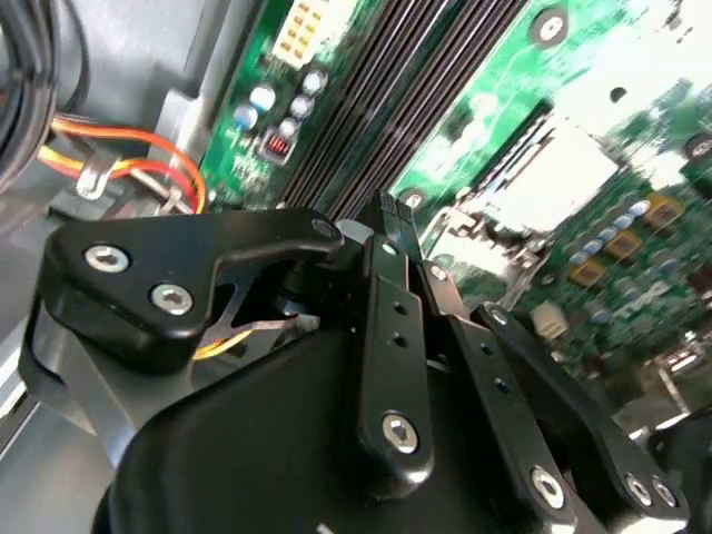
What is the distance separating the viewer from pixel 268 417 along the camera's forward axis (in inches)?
2.55

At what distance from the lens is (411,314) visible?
0.312 feet

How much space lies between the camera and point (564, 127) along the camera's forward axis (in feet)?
0.51

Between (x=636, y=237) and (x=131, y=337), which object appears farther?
(x=636, y=237)

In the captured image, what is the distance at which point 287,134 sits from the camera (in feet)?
0.50

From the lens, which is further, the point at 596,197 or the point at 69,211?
the point at 69,211

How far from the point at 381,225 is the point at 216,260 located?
0.233 ft

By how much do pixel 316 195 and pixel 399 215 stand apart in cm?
3.8

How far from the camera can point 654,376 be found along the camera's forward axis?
217mm

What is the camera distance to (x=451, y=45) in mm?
137

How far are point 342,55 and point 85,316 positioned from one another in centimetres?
11.6

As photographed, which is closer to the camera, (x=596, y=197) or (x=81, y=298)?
(x=81, y=298)

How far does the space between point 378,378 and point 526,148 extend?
12.1 centimetres

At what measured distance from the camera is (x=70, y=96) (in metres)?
0.17

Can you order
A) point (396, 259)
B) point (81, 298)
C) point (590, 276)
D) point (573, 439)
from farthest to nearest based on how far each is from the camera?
1. point (590, 276)
2. point (396, 259)
3. point (573, 439)
4. point (81, 298)

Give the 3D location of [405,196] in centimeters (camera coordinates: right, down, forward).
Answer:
(2.1, -2.8, 17.9)

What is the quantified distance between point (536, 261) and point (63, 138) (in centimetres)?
19.0

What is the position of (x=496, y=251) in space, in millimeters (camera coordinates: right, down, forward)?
(60, -5, 185)

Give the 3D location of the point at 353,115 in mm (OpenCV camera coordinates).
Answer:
(0, -52, 153)

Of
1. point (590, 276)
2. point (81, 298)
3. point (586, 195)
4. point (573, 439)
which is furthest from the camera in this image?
point (590, 276)

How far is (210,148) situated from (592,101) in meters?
0.14

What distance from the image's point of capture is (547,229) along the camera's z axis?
0.582 feet

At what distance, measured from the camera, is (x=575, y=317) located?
21.4 cm
